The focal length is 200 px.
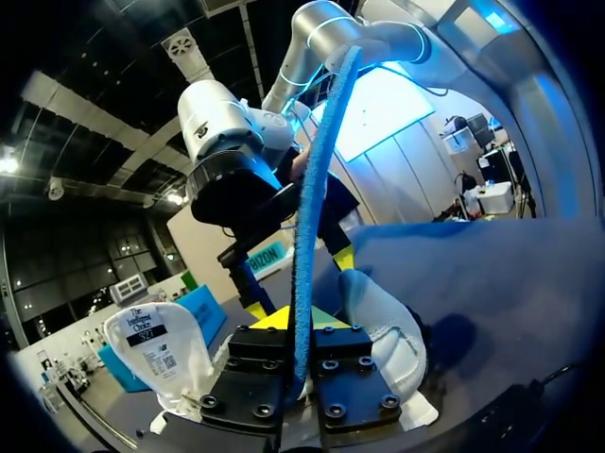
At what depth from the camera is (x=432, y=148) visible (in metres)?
2.005

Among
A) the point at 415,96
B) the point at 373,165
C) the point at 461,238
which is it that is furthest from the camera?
the point at 373,165

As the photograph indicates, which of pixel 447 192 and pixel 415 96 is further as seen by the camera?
pixel 447 192

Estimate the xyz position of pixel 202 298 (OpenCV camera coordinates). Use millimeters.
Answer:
(-306, 211, 544)

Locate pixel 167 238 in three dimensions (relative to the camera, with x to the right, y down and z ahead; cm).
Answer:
(-468.0, 25.2, 589.9)

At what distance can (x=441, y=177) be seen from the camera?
2060mm

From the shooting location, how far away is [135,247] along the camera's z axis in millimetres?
5075

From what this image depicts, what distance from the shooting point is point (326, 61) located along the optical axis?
0.278 meters

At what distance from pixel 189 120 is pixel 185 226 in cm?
248.4

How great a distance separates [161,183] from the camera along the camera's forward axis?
5.594 meters

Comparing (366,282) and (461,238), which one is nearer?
(366,282)

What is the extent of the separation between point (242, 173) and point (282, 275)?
0.742 m

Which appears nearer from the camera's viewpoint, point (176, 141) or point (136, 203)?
point (176, 141)

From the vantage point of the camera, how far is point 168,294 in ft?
16.724

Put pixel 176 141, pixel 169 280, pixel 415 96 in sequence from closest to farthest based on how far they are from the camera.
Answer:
pixel 415 96 < pixel 176 141 < pixel 169 280

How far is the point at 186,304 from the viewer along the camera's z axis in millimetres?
446

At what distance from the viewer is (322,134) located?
0.068 metres

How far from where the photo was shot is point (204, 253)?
7.503 ft

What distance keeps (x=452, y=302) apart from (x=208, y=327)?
567 millimetres

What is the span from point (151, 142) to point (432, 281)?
6.251 metres

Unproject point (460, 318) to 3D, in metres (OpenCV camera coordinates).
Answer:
(0.160, 0.088, 0.138)

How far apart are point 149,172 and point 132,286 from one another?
441.6 cm

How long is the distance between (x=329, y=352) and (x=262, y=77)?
5.886m
